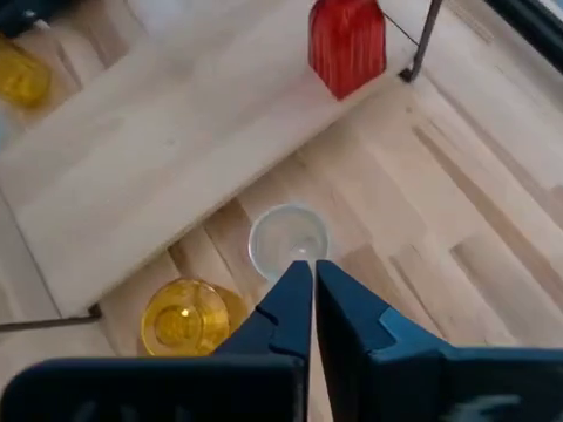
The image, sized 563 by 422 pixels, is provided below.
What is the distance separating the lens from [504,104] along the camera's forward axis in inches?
14.24

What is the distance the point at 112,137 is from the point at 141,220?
0.094 m

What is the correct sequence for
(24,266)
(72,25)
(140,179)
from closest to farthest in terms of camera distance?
(140,179) → (24,266) → (72,25)

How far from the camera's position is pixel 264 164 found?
342 millimetres

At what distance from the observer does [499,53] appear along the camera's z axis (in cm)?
37.4

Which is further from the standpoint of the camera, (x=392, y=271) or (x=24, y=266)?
(x=24, y=266)

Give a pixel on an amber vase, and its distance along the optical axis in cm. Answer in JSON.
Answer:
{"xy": [182, 317], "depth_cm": 27.6}

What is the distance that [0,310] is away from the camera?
404mm

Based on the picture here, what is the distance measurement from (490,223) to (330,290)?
1.018ft

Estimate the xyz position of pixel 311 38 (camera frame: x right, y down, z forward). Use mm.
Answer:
(24, -142, 314)

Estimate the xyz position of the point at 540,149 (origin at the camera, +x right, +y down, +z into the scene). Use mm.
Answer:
(234, -56, 347)

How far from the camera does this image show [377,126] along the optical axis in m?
0.379

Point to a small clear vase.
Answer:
(287, 239)

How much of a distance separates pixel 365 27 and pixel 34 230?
34.9 centimetres

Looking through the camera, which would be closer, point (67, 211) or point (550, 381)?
point (550, 381)

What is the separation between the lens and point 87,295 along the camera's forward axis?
0.341 metres

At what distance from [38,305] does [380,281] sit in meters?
0.352

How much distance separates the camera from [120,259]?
0.344 meters

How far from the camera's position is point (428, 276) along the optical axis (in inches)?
13.35
